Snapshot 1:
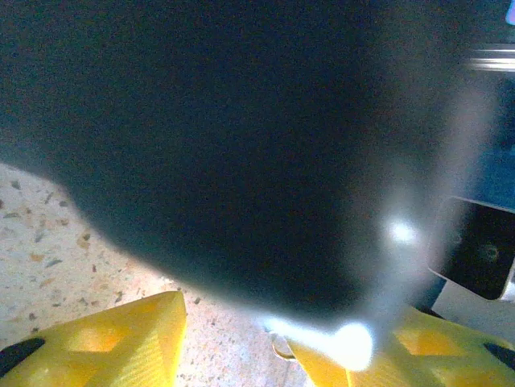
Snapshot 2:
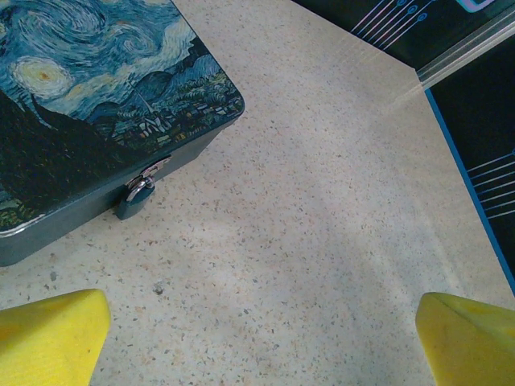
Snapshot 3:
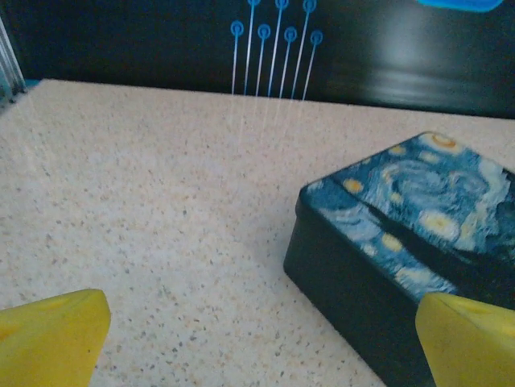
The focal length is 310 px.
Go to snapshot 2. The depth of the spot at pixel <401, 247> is 412 mm.
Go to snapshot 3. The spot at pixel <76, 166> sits 303 mm from the camera.
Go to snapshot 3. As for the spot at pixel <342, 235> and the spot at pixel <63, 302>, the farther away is the spot at pixel <342, 235>.
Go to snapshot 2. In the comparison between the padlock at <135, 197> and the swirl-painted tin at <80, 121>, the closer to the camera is the swirl-painted tin.
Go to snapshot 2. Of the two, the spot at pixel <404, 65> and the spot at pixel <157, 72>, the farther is the spot at pixel <404, 65>.
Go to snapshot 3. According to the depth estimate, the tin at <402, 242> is 172 mm from the camera.
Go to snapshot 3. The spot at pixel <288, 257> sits 226 mm from the camera.
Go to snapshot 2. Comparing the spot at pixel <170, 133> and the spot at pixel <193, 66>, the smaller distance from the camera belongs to the spot at pixel <170, 133>.
